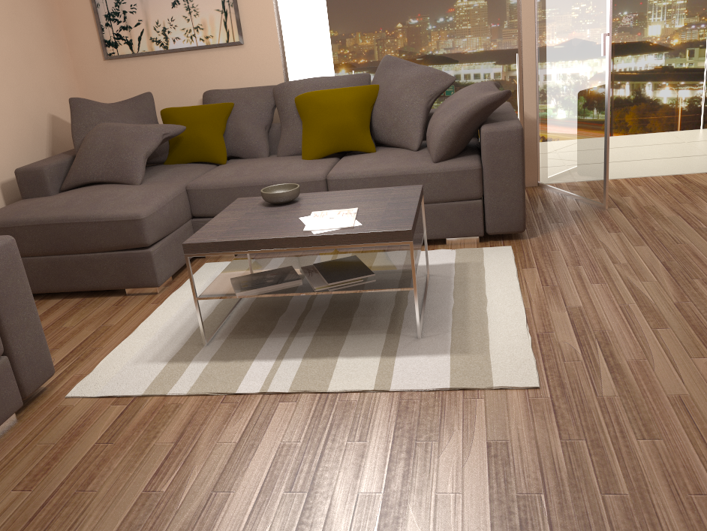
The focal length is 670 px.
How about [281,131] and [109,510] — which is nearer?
[109,510]

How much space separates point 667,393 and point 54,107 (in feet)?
17.0

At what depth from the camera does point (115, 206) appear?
418 cm

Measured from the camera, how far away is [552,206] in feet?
16.6

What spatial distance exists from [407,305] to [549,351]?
87 centimetres

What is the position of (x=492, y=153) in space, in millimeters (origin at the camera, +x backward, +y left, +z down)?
(-4210, -882, -708)

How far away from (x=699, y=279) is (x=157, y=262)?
10.3ft

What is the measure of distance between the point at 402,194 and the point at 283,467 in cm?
175

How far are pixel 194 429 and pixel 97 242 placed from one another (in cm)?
190

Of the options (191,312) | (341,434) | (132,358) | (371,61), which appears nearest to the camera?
(341,434)

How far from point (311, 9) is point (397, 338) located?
3.39m

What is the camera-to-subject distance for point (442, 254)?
4.32 metres

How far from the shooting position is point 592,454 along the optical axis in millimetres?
2251

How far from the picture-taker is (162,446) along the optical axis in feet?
8.53

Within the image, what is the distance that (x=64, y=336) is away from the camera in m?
3.75

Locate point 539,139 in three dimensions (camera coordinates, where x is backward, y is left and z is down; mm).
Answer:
(-5544, -1551, -1052)

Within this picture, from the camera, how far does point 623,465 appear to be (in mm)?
2177

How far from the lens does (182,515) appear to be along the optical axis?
7.22 feet

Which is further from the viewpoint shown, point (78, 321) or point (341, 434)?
point (78, 321)

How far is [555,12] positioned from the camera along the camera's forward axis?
16.3ft

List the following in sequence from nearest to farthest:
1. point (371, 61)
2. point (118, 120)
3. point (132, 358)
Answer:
point (132, 358), point (118, 120), point (371, 61)

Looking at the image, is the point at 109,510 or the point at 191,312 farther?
the point at 191,312

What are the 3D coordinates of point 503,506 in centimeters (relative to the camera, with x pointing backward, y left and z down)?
(-206, -47, 75)
